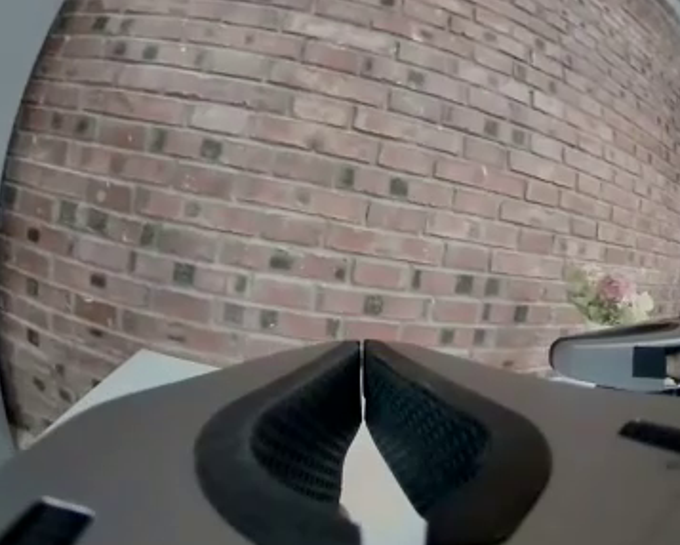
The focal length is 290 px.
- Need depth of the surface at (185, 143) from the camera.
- 0.481 meters
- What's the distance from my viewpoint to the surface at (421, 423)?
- 0.074 meters
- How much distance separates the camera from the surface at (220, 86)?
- 0.466 meters
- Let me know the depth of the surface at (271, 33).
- 0.454 meters
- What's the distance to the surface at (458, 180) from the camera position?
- 0.568 meters
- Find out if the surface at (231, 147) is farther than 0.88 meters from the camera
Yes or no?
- no
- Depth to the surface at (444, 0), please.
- 0.479 meters
